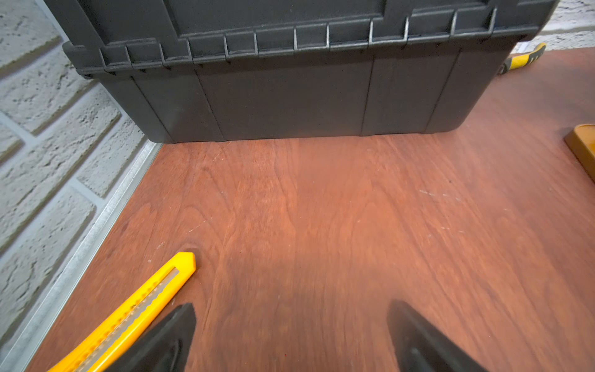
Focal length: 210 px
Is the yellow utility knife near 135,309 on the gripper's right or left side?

Left, as far as I can tell.

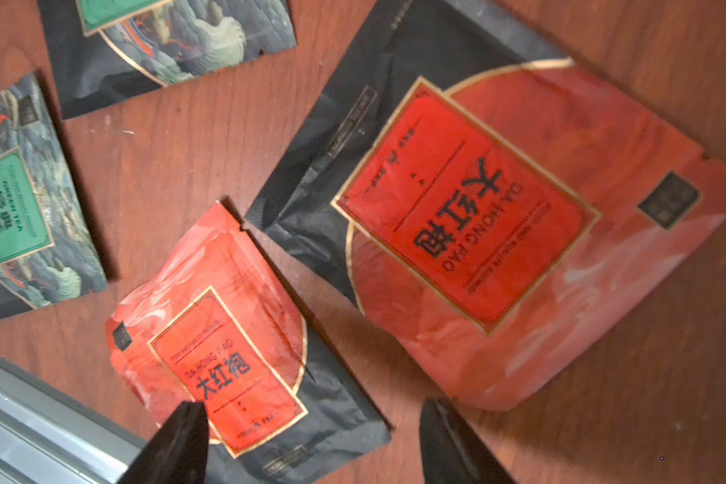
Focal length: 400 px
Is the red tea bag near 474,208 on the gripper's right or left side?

Right, as far as I can tell.

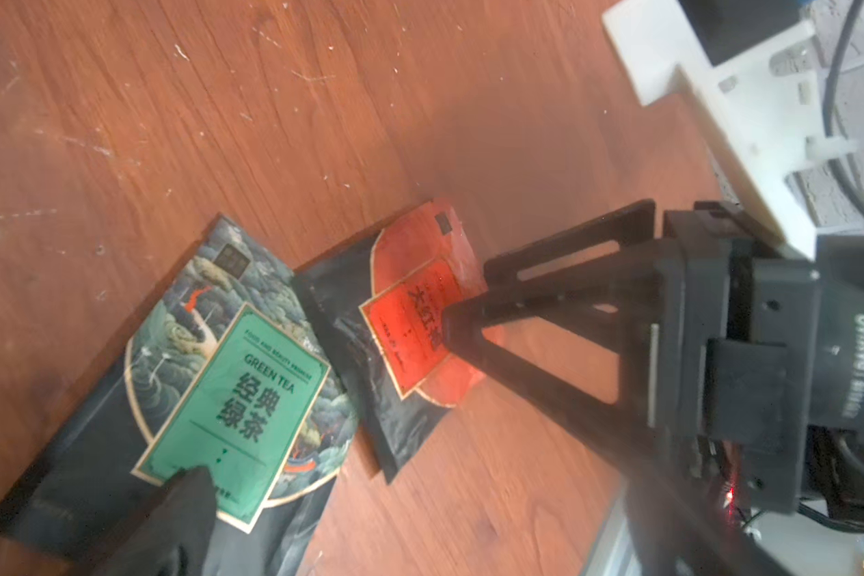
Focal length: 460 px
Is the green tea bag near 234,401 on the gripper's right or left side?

Left, as far as I can tell.

